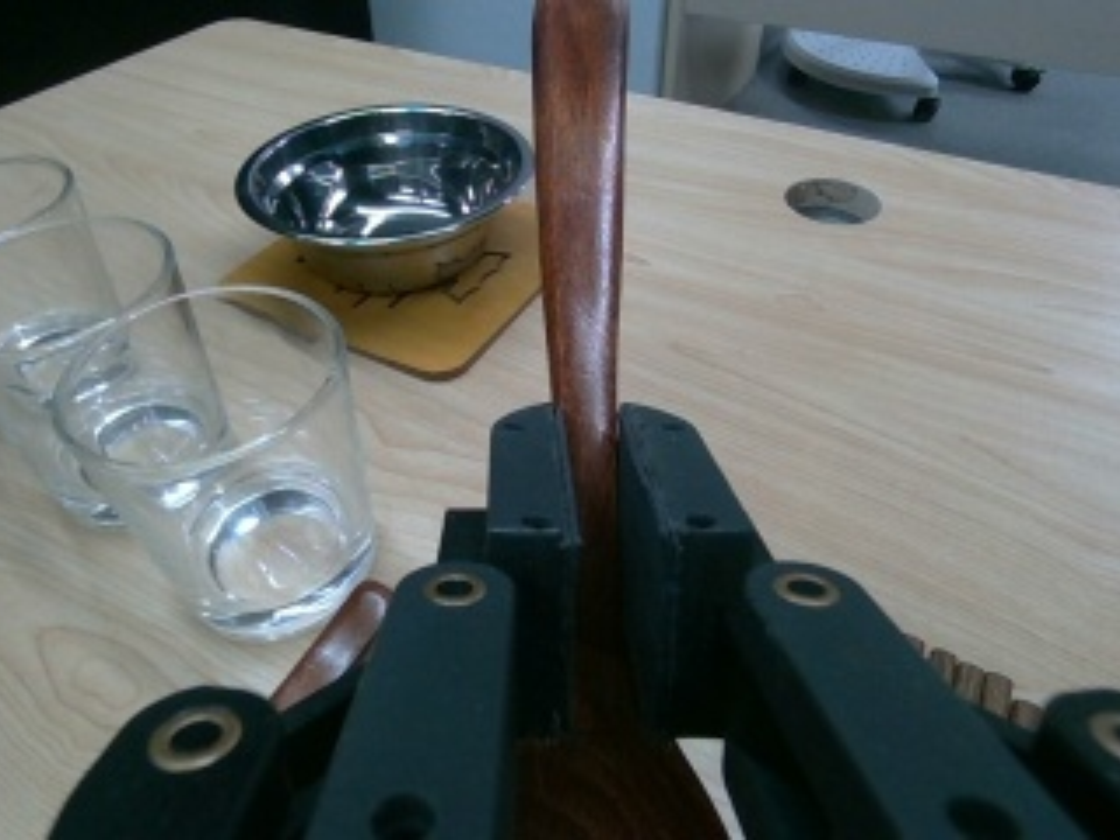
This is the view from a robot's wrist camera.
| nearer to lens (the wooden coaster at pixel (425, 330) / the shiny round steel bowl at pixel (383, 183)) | The wooden coaster |
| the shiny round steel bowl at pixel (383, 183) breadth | 11.9 cm |
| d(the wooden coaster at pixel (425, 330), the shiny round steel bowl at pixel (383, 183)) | 10.3 cm |
